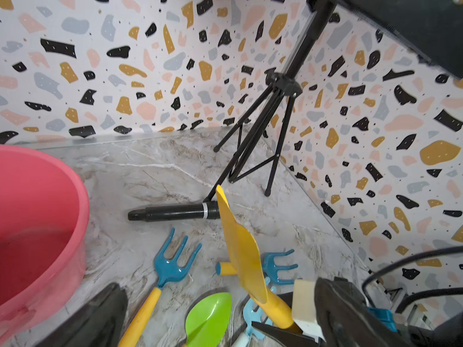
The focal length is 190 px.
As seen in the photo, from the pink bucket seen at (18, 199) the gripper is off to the right.
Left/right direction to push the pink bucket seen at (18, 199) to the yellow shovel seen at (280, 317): right.
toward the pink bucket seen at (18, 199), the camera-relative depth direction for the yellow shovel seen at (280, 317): farther
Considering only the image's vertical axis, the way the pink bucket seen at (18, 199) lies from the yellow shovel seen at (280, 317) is up.
